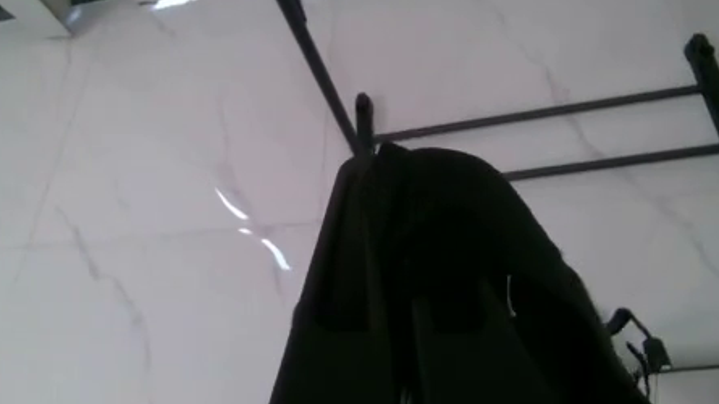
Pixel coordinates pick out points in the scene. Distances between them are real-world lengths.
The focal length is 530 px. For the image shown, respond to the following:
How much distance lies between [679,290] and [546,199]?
0.27 meters

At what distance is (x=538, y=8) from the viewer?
1269 mm

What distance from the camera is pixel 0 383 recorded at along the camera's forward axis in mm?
1120

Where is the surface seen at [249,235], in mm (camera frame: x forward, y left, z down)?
(1163, 244, 74)

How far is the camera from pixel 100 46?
5.191 ft

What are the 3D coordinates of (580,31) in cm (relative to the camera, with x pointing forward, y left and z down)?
(121.2, -50.9, -39.3)

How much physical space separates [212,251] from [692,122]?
3.371 feet

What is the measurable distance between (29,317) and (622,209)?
1302mm

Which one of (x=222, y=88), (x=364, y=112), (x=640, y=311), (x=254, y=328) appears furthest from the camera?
(x=222, y=88)

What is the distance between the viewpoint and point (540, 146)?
110.5cm

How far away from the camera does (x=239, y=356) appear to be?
3.415 ft

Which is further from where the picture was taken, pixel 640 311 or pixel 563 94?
pixel 563 94

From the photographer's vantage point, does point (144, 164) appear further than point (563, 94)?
Yes

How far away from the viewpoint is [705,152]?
1.02m

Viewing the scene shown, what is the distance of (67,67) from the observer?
5.162 ft

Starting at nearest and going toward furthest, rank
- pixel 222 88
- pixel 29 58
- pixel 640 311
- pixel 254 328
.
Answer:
pixel 640 311, pixel 254 328, pixel 222 88, pixel 29 58

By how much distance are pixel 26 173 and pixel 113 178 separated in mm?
297

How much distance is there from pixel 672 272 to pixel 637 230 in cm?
9.2

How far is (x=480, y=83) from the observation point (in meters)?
1.21

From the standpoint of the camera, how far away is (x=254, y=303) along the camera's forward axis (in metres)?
1.09

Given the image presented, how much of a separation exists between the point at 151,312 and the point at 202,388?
0.716 ft

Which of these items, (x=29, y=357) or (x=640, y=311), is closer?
(x=640, y=311)

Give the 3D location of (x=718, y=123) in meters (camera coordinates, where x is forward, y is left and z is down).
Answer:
(1.032, -0.692, -0.152)
